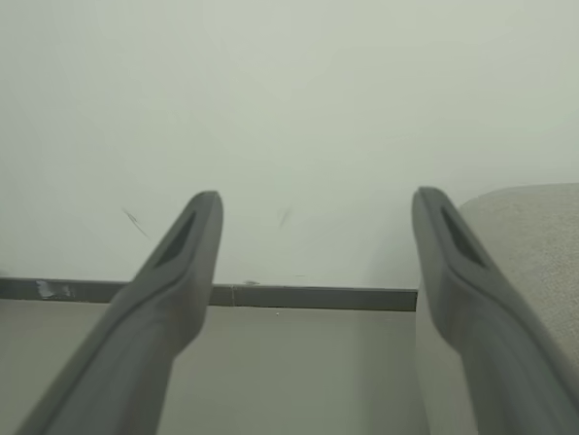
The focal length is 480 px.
the spot at [377, 226] camera range: 82.4 cm.
the spot at [96, 88] camera depth: 76.2 cm.
lens-to-spot at [523, 158] distance: 73.8 cm.
sensor-to-spot at [97, 90] distance: 76.4 cm.
the spot at [119, 248] z distance from camera: 90.4 cm.
the spot at [373, 377] camera range: 78.2 cm.
distance the spot at [119, 248] to the spot at [523, 158]: 71.2 cm.
